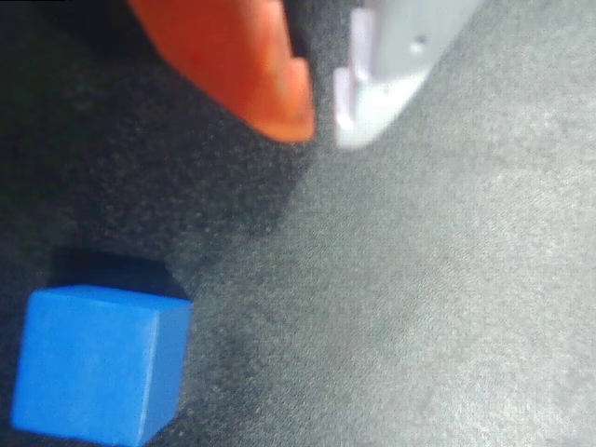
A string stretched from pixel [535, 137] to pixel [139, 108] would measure 11.5 cm.
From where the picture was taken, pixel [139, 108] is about 17.9 cm away.
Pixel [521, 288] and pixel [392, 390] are 4.5 cm apart.
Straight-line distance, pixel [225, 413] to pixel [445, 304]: 6.7 cm.
